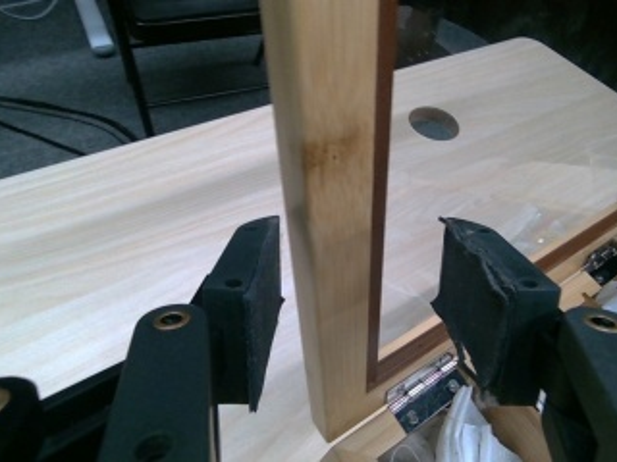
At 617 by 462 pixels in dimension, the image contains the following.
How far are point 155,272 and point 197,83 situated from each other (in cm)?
125.4

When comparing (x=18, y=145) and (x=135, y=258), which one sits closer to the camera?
(x=135, y=258)

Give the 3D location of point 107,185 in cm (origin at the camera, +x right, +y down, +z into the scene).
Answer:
(-14.8, -3.3, 31.2)

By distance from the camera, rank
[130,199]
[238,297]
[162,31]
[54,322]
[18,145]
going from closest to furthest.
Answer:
[238,297] < [54,322] < [130,199] < [162,31] < [18,145]

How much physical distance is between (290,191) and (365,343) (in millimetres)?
64

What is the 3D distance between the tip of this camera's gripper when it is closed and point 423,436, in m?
0.099

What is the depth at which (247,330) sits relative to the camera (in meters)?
0.077

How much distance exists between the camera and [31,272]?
0.867 ft

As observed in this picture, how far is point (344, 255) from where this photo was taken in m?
0.103

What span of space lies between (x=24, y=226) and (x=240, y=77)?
126.1 centimetres

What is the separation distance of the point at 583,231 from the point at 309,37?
0.201m

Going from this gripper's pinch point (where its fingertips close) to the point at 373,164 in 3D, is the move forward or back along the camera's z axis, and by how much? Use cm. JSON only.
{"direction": "back", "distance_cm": 2.0}

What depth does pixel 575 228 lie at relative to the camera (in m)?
0.208

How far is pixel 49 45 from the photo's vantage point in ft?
4.717

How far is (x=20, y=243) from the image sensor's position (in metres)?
0.276

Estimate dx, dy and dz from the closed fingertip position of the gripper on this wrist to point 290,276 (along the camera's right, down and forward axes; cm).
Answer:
(-2.7, 2.4, 17.0)

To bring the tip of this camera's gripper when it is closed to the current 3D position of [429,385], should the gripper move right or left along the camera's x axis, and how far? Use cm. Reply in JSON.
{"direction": "right", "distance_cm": 3.5}

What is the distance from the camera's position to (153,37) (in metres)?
0.895

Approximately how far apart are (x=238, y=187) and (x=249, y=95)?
1150mm

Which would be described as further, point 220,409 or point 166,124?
point 166,124

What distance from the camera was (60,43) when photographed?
145.4 cm

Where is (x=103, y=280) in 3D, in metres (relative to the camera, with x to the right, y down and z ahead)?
(-0.128, 0.031, 0.266)

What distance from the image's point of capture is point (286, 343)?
0.254m

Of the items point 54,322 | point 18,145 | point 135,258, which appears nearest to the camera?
point 54,322

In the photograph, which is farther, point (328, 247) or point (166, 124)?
point (166, 124)

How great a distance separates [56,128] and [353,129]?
1376 millimetres

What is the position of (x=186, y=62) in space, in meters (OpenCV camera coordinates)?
(-0.420, -0.581, 1.450)
